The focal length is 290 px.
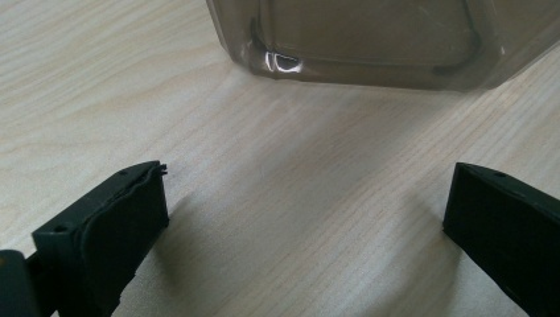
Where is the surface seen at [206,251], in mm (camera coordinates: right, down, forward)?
(-24, 31, 94)

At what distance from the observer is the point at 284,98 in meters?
0.120

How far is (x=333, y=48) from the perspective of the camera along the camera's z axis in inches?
5.20

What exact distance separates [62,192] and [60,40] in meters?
0.080

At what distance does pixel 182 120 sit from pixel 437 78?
0.361ft

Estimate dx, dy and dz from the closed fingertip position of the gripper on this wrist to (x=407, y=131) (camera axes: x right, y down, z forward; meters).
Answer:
(0.041, -0.018, 0.000)

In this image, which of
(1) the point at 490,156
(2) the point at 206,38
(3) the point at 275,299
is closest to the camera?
(3) the point at 275,299

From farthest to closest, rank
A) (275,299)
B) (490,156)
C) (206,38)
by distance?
(206,38)
(490,156)
(275,299)

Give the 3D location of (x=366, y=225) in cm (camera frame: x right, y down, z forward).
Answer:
(3.0, 2.3, 9.8)

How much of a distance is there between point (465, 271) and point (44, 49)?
194 millimetres

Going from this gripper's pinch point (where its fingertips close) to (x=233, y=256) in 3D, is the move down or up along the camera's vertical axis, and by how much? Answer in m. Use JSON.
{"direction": "down", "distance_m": 0.025}

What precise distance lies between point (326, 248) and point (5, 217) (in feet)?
0.361

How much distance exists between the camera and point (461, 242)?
85 millimetres

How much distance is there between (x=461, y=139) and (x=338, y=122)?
0.049 metres

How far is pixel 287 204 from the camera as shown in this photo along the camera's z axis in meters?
0.101

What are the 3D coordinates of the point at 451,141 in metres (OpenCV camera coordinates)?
(0.067, -0.007, 0.112)

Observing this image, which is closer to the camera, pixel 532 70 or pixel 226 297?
pixel 226 297

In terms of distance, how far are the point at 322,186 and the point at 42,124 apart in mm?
114

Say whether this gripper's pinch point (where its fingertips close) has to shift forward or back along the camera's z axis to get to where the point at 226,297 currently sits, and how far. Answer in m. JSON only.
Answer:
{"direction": "back", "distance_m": 0.025}

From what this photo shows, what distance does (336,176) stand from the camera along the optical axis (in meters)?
0.106

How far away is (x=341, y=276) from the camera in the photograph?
91 millimetres

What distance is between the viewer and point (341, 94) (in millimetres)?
121

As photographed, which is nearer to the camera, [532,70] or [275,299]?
[275,299]

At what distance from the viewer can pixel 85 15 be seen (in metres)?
0.142

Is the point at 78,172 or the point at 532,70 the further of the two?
the point at 532,70

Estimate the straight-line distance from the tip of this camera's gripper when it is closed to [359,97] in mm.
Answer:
42

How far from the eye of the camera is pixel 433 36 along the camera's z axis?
137 mm
